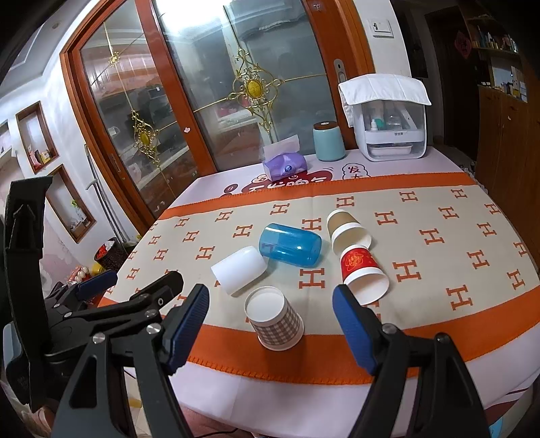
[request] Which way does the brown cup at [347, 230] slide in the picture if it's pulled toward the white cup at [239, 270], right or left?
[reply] left
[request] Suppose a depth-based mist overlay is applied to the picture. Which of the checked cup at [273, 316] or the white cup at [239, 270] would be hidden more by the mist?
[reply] the white cup
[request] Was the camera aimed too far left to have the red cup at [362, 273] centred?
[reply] yes
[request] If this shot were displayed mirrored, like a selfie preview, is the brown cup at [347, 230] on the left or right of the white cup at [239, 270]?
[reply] left
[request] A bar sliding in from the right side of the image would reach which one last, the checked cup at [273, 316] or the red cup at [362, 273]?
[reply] the checked cup
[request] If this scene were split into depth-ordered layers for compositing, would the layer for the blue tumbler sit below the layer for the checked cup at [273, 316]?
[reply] yes
